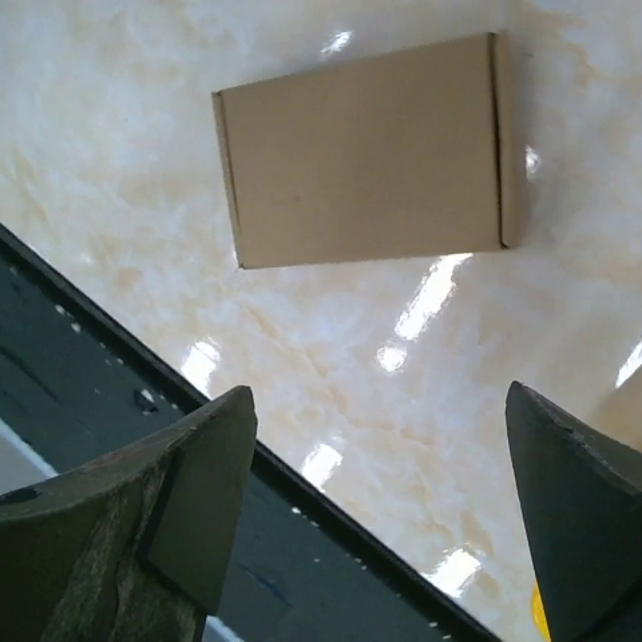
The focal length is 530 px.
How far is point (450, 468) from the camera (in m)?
0.273
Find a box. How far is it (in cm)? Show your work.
Position in the image: (381, 157)
Opposite edges: (359, 60), (384, 256)
Apparent span = sqrt((384 - 359)^2 + (256 - 60)^2) = 198 px
Physical span ≈ 8.1 cm
Distance from the camera = focal length * physical span / apparent span = 530 * 8.1 / 198 = 21.7 cm
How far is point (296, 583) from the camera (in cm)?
32.3
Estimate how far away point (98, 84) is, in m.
0.291
